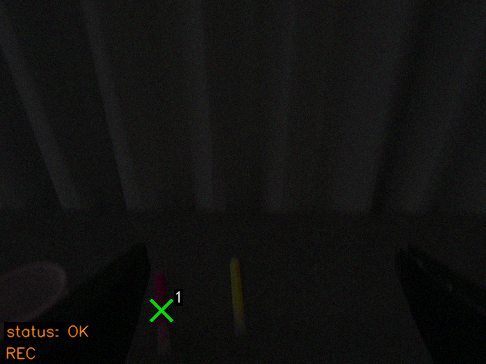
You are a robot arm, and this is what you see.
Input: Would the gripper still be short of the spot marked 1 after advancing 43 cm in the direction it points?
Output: no
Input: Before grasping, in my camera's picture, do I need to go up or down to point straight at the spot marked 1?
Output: down
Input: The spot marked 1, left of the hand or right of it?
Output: left
